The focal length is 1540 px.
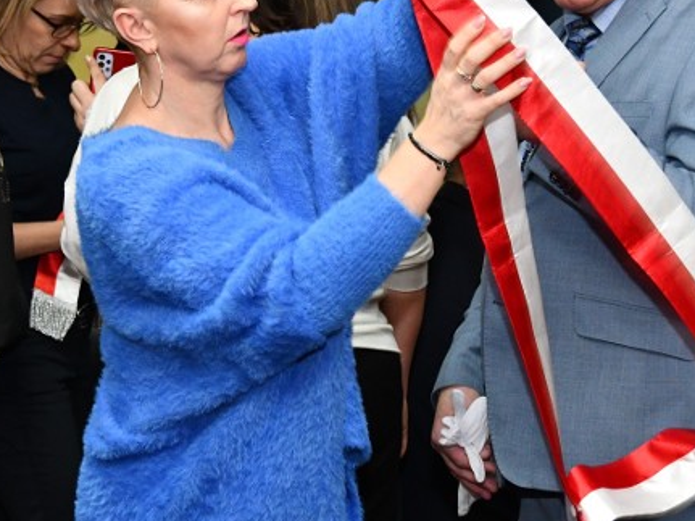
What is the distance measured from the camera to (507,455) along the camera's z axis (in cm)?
226

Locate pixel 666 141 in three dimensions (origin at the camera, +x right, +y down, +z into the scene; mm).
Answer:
(422, -158, 2043)

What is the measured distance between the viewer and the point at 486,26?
1.85 meters

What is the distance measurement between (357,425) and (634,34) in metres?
0.66

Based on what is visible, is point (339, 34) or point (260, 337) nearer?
point (260, 337)

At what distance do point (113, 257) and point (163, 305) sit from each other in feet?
0.27

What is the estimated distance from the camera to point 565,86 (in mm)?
1884

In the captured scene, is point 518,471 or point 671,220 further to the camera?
point 518,471

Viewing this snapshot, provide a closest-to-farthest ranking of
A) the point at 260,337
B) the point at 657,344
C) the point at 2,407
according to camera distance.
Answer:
the point at 260,337, the point at 657,344, the point at 2,407

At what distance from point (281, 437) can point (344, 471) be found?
0.41 feet

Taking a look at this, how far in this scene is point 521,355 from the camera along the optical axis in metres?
2.14

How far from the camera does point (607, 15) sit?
86.5 inches

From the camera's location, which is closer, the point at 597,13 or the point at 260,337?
the point at 260,337

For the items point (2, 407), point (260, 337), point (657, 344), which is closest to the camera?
point (260, 337)

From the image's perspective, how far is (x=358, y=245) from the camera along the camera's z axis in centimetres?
171

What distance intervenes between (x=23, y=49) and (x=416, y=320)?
113 centimetres

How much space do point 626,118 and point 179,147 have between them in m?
0.63

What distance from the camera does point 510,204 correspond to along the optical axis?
2025mm

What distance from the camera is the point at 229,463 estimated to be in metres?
1.88

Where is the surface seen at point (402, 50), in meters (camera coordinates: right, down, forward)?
(0.07, -0.28, 2.07)

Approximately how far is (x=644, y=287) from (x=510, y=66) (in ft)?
1.40

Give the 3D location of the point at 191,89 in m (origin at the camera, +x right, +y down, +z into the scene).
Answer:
(-0.20, -0.22, 1.95)

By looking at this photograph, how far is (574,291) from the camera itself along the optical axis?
2.13 metres
